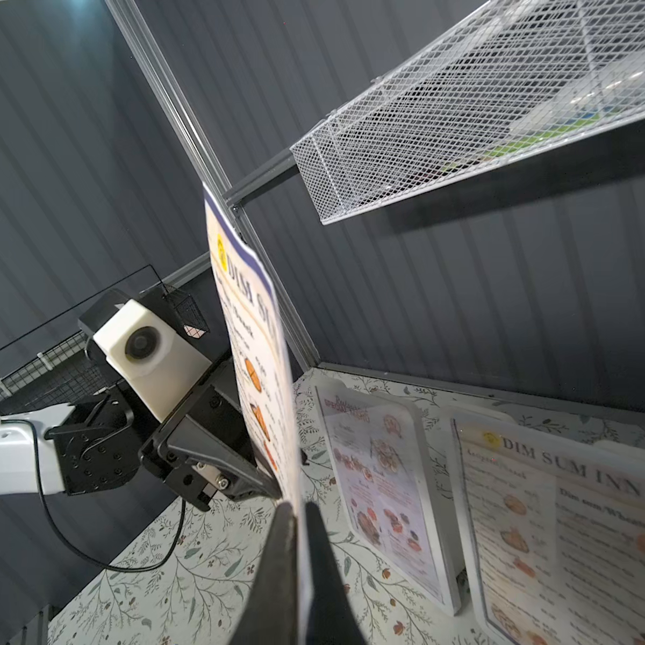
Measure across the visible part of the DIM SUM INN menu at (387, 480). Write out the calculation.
Real size ~ 22.1 cm
Endpoints: (357, 391), (429, 598)
Apparent size = sqrt((429 - 357)**2 + (598 - 391)**2) = 219 px
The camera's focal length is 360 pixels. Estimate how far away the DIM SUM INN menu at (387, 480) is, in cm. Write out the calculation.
Depth = focal length * real size / apparent size = 360 * 22.1 / 219 = 36.3 cm
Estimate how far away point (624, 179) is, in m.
0.363
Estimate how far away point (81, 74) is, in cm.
71.8
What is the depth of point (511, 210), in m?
0.456
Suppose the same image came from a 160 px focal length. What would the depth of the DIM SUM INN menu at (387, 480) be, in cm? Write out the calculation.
Depth = focal length * real size / apparent size = 160 * 22.1 / 219 = 16.1 cm
